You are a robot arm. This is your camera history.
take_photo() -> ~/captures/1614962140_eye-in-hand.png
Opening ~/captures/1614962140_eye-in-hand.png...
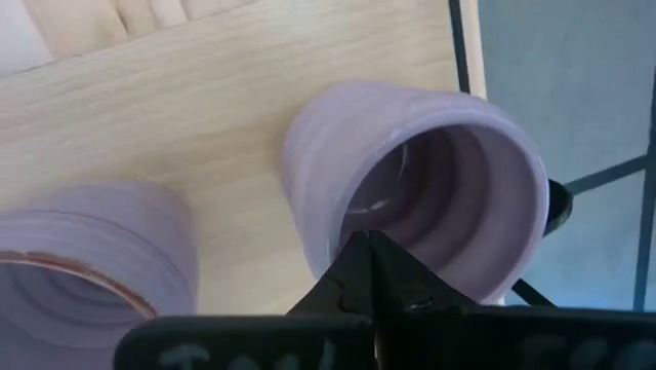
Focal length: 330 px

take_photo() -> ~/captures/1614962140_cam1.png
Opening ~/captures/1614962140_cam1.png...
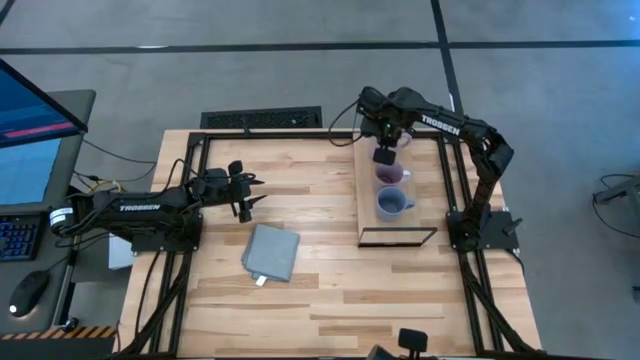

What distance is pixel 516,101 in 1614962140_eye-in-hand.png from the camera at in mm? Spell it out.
One thousand one hundred sixty-nine millimetres.

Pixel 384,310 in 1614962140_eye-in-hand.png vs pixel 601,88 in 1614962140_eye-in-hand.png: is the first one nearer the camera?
Yes.

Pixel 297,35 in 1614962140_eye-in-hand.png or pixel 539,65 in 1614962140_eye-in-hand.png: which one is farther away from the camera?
Pixel 539,65 in 1614962140_eye-in-hand.png.

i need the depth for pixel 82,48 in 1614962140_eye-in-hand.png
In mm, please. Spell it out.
One hundred ninety-four millimetres.

